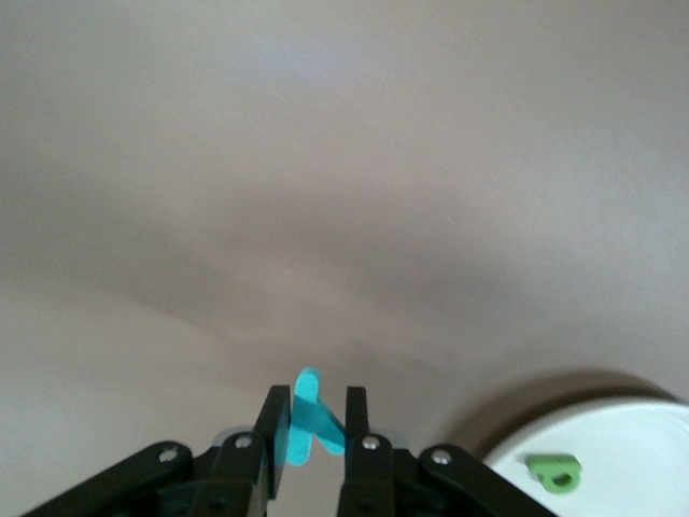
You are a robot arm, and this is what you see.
Query: What depth does the camera see pixel (268, 199) at?
Result: 20.8 centimetres
Query: How far do you reckon pixel (235, 495) is from the beige plate at (635, 452)?
Result: 27.8 centimetres
Query: Tell me the distance from the viewpoint to pixel (80, 251).
Result: 21.2 centimetres
Query: Pixel (366, 28) farther than pixel (235, 495) by?
Result: 9.5 centimetres
